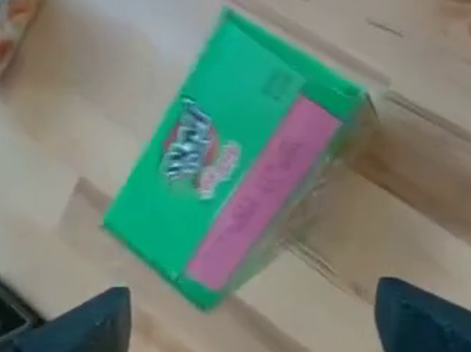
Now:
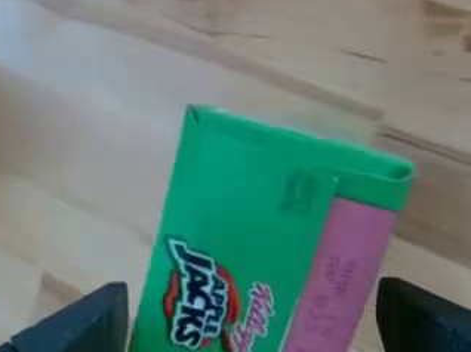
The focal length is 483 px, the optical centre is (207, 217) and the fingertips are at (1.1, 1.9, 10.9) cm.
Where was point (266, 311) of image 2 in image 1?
[231, 162]
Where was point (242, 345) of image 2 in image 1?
[207, 183]
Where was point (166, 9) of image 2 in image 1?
out of view
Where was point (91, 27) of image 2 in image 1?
out of view
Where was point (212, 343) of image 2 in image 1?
[188, 177]
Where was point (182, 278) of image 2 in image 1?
[182, 127]
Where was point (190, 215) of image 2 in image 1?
[203, 84]
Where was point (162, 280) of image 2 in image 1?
[167, 131]
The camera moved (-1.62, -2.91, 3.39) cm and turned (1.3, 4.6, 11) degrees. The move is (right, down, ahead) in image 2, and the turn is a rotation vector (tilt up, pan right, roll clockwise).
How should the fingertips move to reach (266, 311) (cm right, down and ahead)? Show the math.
Match in image 1: (231, 162)
Lens distortion: small
Without the rotation = (231, 162) rotated by (-1.3, -4.6, -11) degrees = (183, 173)
Disparity in y = 173 - 311 = -138 px
Pixels from centre = 173 - 217 = -44 px
Depth = (focal length × move down - pixels from centre × move ahead) / disparity = (483 × (-2.91) - (-44) × 3.39) / (-138) = (-1405.53 - (-149.16)) / (-138) = -1256.37 / (-138) = 9.1 cm
Right of the camera = (x - centre x) × depth / focal length = (266 - 207) × 9.1 / 483 = 1.1 cm
Down from the camera = (y - centre y) × depth / focal length = (311 - 217) × 9.1 / 483 = 1.8 cm
Offset = (right, down, depth) - fingertips = (1.1, 1.8, 9.1) - (1.1, 1.9, 10.9) = (0.0, -0.1, -1.8) cm
Between the fingers? yes
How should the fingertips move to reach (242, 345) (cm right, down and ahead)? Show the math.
Match in image 1: (207, 183)
Lens distortion: small
Without the rotation = (207, 183) rotated by (-1.3, -4.6, -11) degrees = (163, 198)
Disparity in y = 198 - 345 = -147 px
Pixels from centre = 198 - 217 = -19 px
Depth = (focal length × move down - pixels from centre × move ahead) / disparity = (483 × (-2.91) - (-19) × 3.39) / (-147) = (-1405.53 - (-64.41)) / (-147) = -1341.12 / (-147) = 9.1 cm
Right of the camera = (x - centre x) × depth / focal length = (242 - 207) × 9.1 / 483 = 0.7 cm
Down from the camera = (y - centre y) × depth / focal length = (345 - 217) × 9.1 / 483 = 2.4 cm
Offset = (right, down, depth) - fingertips = (0.7, 2.4, 9.1) - (1.1, 1.9, 10.9) = (-0.4, 0.5, -1.8) cm
Between the fingers? yes
